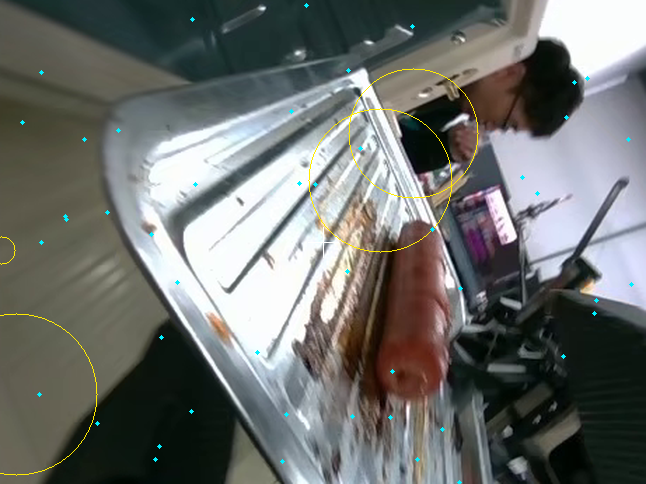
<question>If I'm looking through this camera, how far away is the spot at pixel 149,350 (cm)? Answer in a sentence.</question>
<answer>The camera is separated from the spot at pixel 149,350 by 7.5 centimetres.</answer>
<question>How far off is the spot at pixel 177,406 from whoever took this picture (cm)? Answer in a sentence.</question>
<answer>The camera sees the spot at pixel 177,406 at a depth of 6.8 centimetres.</answer>
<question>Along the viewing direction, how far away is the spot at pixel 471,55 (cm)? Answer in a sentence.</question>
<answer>The depth of the spot at pixel 471,55 is 35.6 centimetres.</answer>
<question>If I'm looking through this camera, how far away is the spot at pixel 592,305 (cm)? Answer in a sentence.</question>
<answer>The camera sees the spot at pixel 592,305 at a depth of 8.8 centimetres.</answer>
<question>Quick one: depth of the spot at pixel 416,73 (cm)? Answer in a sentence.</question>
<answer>The spot at pixel 416,73 has a depth from the camera of 36.9 centimetres.</answer>
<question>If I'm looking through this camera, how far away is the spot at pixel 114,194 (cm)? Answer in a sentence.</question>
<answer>In this image, the depth of the spot at pixel 114,194 is roughly 6.6 centimetres.</answer>
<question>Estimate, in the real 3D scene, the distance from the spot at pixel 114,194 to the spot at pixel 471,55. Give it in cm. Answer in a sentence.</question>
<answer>The estimated distance from the spot at pixel 471,55 to the spot at pixel 114,194 is 33.4 centimetres.</answer>
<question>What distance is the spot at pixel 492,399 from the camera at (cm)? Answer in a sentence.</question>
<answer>From the look of it, the spot at pixel 492,399 is 24.2 centimetres from the camera.</answer>
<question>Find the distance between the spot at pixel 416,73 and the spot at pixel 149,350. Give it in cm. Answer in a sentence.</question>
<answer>The Euclidean distance from the spot at pixel 416,73 to the spot at pixel 149,350 measures 33.1 centimetres.</answer>
